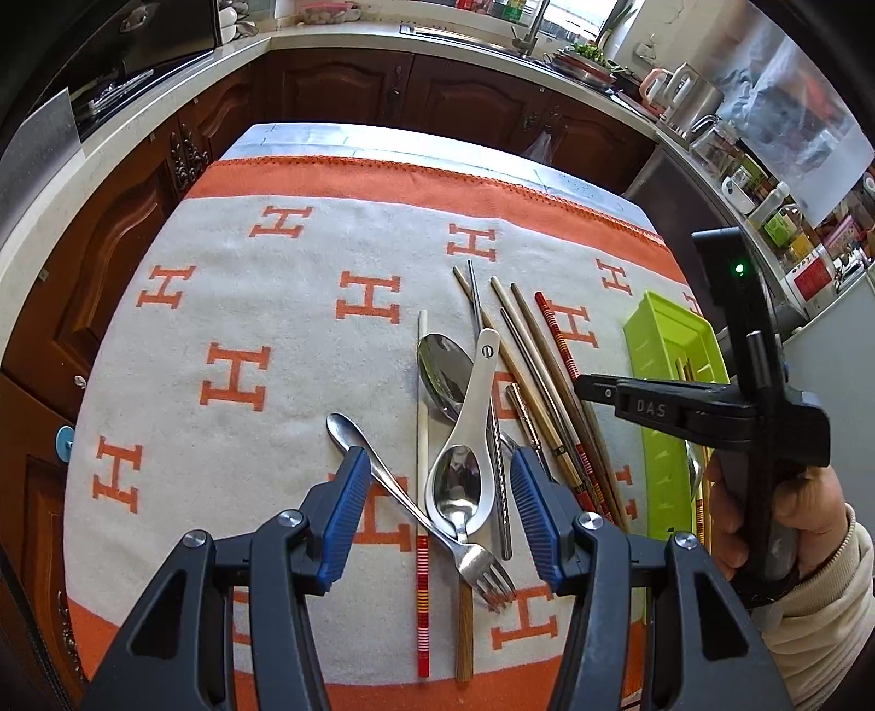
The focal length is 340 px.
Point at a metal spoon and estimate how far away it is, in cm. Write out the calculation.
Pixel: (444, 366)
Opposite edges: (419, 370), (468, 383)
Apparent span = √((468 - 419)² + (383 - 370)²) = 51 px
Physical span ≈ 3.1 cm
Distance from the camera = focal length · physical span / apparent span = 340 · 3.1 / 51 = 20.7 cm
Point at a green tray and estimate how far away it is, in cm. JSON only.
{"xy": [678, 339], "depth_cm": 30.8}
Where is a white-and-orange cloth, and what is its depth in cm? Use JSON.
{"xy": [268, 312], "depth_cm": 21.5}
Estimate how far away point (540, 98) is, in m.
0.63
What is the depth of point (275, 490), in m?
0.17
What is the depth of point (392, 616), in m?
0.15
